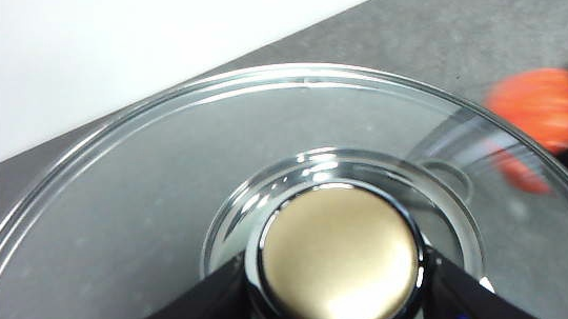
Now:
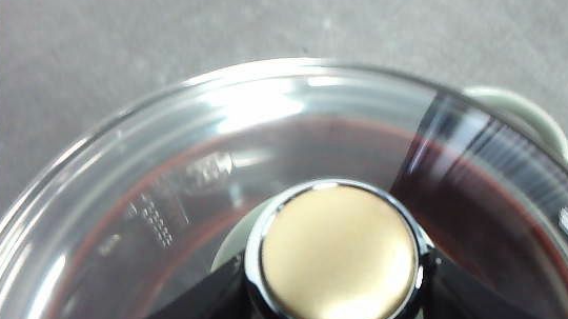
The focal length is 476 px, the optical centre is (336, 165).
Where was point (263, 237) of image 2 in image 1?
moved
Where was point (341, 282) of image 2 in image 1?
moved
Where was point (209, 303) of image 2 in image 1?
on the gripper
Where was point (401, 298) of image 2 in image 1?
moved
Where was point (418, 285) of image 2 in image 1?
moved
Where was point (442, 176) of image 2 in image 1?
[414, 199]
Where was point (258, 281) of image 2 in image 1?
moved
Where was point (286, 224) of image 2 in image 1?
moved
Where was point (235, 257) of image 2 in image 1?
on the gripper
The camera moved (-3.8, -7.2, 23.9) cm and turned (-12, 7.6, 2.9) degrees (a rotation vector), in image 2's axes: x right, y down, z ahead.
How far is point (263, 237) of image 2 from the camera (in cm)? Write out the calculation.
Match in image 1: it moved, so can't triangulate
Depth ≈ 12.1 cm
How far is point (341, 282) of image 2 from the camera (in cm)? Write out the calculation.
Match in image 1: it moved, so can't triangulate
Depth ≈ 11.7 cm
